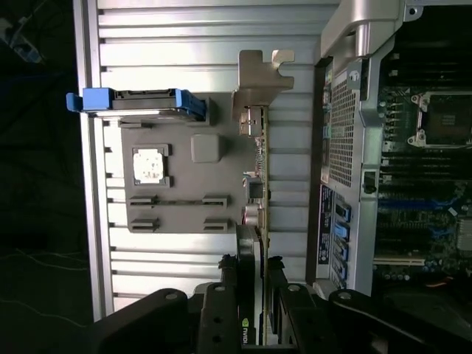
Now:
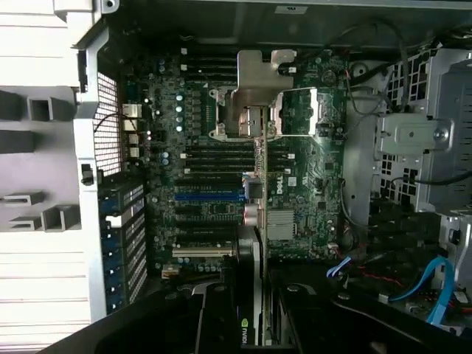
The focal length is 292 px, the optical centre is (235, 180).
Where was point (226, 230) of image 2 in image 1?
[415, 238]
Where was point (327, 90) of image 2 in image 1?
out of view
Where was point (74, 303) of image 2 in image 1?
hidden
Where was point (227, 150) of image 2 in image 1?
[424, 156]
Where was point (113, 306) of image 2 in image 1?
hidden
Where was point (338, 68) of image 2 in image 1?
out of view
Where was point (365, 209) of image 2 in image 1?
out of view
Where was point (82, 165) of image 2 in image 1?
[366, 173]
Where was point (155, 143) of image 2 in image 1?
hidden
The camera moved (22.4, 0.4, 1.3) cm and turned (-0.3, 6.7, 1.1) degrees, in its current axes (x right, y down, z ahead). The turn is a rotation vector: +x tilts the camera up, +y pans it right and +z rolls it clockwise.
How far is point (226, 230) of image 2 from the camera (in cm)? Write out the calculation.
In image 1: (415, 238)
Lens distortion: small
Corrected for the turn = (415, 238) rotated by (0.3, -6.7, -1.1) degrees = (372, 230)
Shift in x = 372 − 226 = 146 px
Pixels from centre = 372 − 235 = 137 px
Depth = (focal length × move right − pixels from centre × move ahead) / shift = (292 × 22.4 − 137 × 1.3) / 146 = (6540.8 − 178.1) / 146 = 6362.7 / 146 = 43.6 cm
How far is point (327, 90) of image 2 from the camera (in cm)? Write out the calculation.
In image 1: out of view, so can't triangulate
Estimated depth ≈ 40.6 cm
